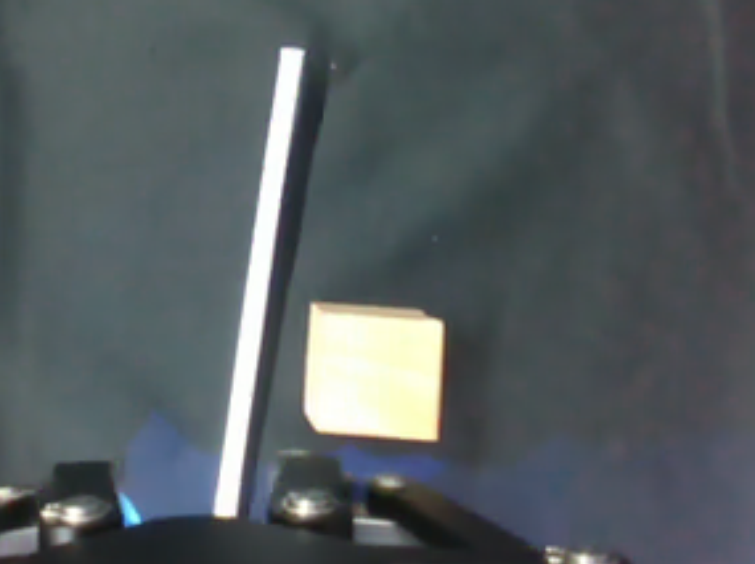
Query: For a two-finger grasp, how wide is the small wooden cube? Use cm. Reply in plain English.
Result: The small wooden cube measures 3.4cm across.
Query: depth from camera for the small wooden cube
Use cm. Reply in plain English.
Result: Relative to the camera, the small wooden cube sits at a depth of 29.5cm.
